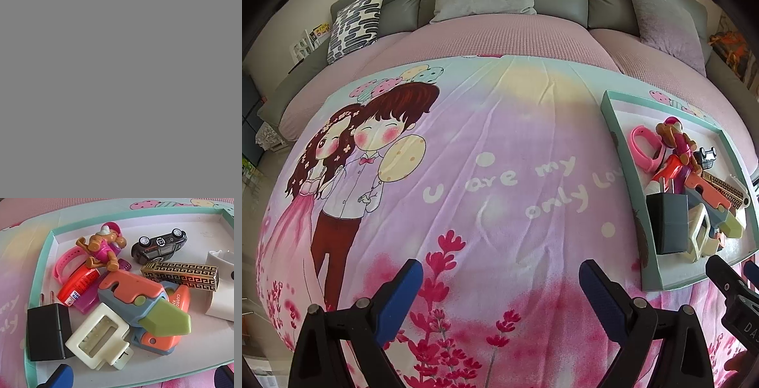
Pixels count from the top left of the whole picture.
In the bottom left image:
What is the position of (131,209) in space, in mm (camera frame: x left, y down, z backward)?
(-21, -159, -295)

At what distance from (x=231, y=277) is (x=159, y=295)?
0.075 meters

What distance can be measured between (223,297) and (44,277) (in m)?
0.210

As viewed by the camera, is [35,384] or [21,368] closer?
[35,384]

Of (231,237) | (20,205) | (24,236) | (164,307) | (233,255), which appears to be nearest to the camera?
(164,307)

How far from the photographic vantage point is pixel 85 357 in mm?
132

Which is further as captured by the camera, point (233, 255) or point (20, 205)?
point (20, 205)

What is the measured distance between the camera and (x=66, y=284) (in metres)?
0.179

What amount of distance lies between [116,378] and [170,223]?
23.8 cm

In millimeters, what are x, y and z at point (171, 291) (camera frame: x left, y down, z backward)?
(-52, -2, -158)

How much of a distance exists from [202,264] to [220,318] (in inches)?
3.13

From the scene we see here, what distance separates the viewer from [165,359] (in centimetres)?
14.2

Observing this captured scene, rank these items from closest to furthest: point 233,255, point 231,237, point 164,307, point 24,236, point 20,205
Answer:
point 164,307 → point 233,255 → point 231,237 → point 24,236 → point 20,205

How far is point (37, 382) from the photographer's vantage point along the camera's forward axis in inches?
5.43

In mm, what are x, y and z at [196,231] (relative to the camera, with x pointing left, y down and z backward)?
(-119, -101, -235)

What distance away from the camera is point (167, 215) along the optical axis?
0.243 metres

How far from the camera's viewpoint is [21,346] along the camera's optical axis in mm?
178

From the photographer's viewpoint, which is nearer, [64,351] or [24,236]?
[64,351]

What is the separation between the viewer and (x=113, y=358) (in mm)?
129

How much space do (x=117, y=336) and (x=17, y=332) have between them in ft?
0.461

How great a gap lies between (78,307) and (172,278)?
10.1cm

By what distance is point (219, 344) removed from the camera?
13.8cm

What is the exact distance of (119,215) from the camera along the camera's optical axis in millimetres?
242
